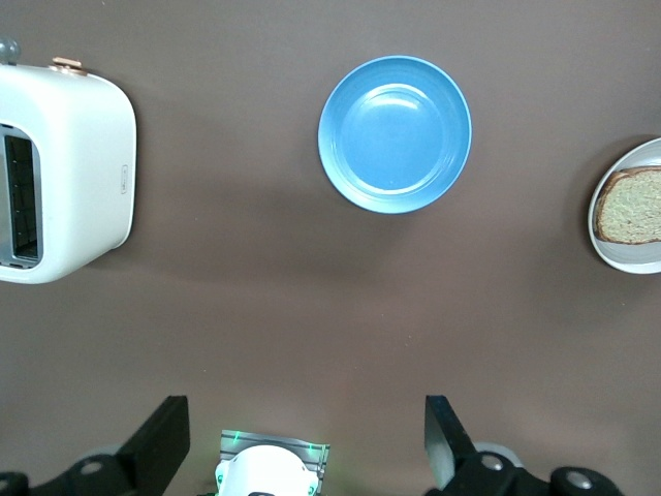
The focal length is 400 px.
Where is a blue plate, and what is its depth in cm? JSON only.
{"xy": [395, 135], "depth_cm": 53.8}
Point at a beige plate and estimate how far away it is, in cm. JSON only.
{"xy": [617, 248], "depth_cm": 58.4}
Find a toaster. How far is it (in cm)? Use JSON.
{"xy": [62, 171], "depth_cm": 40.2}
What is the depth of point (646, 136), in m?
0.544
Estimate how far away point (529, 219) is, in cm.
58.3
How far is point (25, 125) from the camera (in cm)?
38.1
